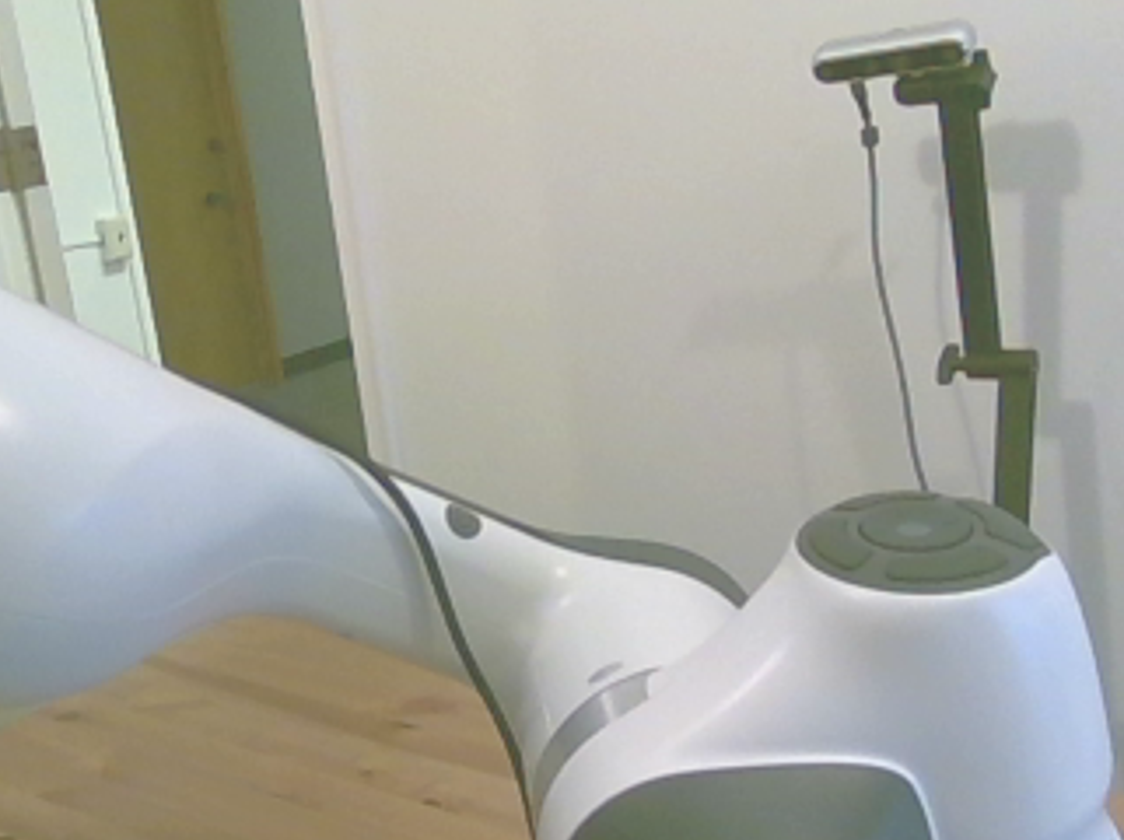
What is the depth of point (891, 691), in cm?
38.1
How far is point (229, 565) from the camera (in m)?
0.41
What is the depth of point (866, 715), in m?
0.38
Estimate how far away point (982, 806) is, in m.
0.39
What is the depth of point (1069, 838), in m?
0.40
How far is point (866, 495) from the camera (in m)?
0.43
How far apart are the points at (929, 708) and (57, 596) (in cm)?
23.4
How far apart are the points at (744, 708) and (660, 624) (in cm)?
7.0
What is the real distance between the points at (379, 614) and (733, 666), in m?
0.13
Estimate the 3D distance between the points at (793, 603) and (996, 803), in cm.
7.8
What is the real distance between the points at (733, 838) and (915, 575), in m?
0.09
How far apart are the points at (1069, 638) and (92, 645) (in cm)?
26.6
